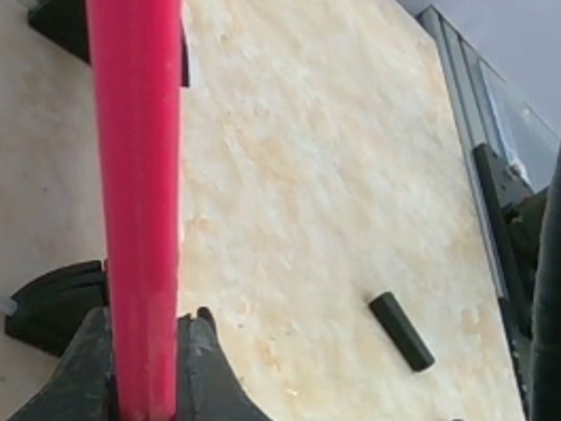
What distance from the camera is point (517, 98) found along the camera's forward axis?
3.181 ft

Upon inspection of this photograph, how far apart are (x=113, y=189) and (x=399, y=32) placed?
0.74 m

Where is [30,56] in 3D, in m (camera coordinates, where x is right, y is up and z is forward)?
(-0.099, 0.061, 0.352)

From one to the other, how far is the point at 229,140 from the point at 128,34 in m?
0.38

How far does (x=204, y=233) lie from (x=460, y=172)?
0.37 meters

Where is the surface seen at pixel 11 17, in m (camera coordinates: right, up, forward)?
(-0.108, 0.077, 0.356)

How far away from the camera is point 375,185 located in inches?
22.02

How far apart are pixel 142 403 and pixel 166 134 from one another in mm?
38

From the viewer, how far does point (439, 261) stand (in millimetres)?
573

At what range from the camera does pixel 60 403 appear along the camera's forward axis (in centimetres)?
10.8

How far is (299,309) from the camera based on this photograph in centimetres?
40.8

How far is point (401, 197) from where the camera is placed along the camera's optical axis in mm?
581

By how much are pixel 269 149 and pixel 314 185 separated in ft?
0.12

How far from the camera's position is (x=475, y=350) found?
0.54 meters

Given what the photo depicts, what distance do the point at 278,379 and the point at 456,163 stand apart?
38.2 centimetres

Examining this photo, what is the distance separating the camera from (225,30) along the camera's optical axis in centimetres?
51.6

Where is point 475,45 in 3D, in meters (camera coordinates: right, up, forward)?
(0.188, 0.163, 0.944)

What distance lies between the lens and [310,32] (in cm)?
62.4

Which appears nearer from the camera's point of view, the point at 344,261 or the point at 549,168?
the point at 344,261
